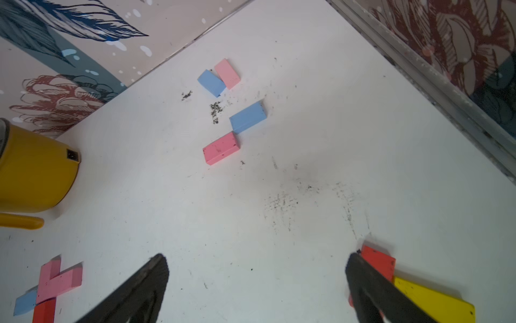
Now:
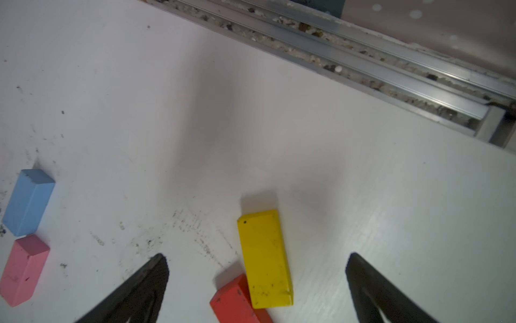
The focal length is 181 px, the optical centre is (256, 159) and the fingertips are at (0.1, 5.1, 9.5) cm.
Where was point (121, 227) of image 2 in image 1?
[295, 167]
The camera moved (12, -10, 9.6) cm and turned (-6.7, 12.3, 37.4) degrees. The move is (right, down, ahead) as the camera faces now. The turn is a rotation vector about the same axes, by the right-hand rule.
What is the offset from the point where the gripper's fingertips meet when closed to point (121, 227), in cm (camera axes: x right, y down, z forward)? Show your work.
Match in image 1: (295, 167)
Lens distortion: small
Without the rotation = (295, 167) rotated by (6.7, -12.3, -37.4) degrees = (249, 134)
Shift in x = 249 - 121 = 128 px
Pixels from centre = 249 - 256 = -7 px
Depth = (focal length × move right - pixels from centre × move ahead) / shift = (181 × 12 - (-7) × 9.6) / 128 = (2172 - (-67.2)) / 128 = 2239.2 / 128 = 17.5 cm
Right of the camera ≈ -13.1 cm
Down from the camera ≈ 6.1 cm
From the fingertips = (right, down, depth) - fingertips = (-13.1, 6.1, 17.5) - (0.1, 5.1, 9.5) = (-13.2, 1.0, 8.0) cm
Would closing now pinch that exact spot? no
